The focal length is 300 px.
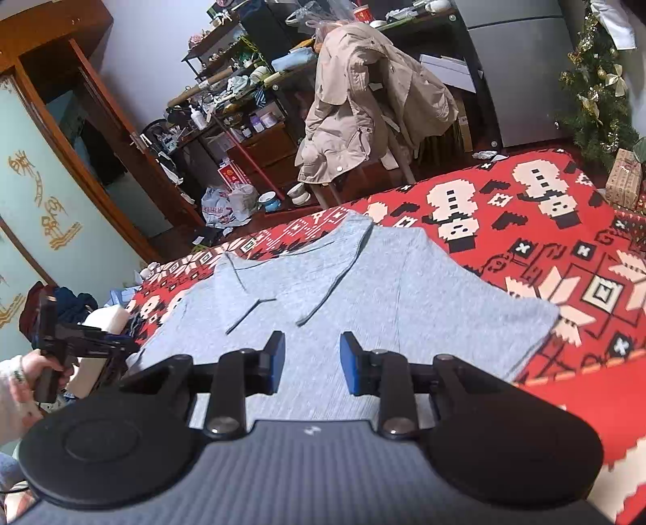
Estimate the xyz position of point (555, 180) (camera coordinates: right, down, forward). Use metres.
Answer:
(0.302, -0.104, 0.267)

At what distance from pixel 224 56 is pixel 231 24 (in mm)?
249

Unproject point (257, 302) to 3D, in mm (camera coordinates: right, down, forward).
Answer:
(-72, 51, 401)

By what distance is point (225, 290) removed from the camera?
46.1cm

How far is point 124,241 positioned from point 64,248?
464mm

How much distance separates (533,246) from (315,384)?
253 millimetres

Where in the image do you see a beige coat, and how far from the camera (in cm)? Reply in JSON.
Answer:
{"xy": [363, 101], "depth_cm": 75.7}

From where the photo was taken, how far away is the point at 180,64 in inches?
70.35

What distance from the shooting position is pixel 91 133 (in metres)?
2.41

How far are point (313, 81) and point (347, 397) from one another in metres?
1.80

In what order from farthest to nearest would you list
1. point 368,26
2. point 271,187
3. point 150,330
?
point 271,187 → point 368,26 → point 150,330

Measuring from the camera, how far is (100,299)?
1.56 meters

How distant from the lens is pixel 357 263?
35.7 cm

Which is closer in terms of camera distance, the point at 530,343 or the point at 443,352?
the point at 530,343

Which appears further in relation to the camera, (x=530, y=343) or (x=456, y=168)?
(x=456, y=168)

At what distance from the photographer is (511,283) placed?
0.745ft

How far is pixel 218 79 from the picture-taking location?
1.70 metres

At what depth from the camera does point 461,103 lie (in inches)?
45.01
